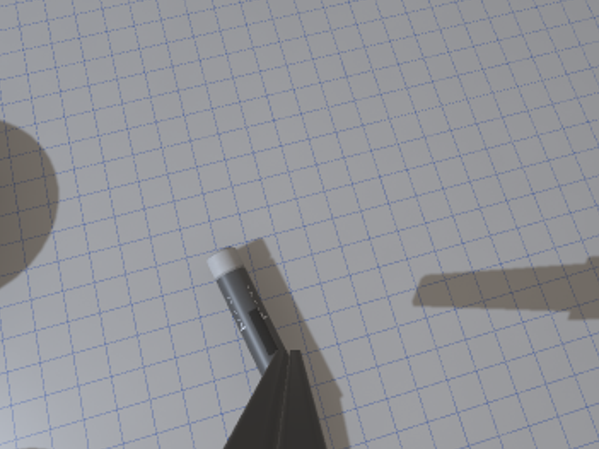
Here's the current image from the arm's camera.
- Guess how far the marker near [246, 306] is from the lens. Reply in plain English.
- The distance between the camera and the marker near [246, 306] comes out to 6.7 inches.
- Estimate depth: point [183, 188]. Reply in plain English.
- The scene depth at point [183, 188] is 7.7 inches.
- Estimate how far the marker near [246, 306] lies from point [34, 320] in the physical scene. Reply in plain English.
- In the real scene, point [34, 320] and the marker near [246, 306] are separated by 3.5 inches, point to point.
